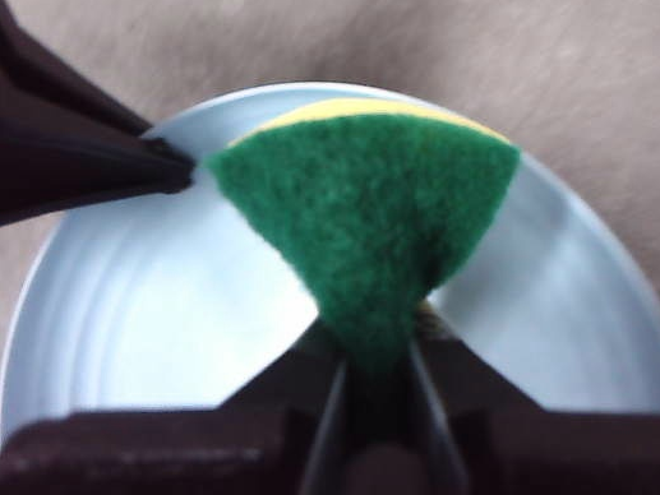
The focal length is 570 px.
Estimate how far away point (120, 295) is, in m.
0.22
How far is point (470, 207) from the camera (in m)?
0.11
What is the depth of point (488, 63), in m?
0.31
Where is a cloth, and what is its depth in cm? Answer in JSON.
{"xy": [367, 214], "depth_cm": 10.1}
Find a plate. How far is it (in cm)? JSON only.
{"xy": [148, 317], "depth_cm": 22.8}
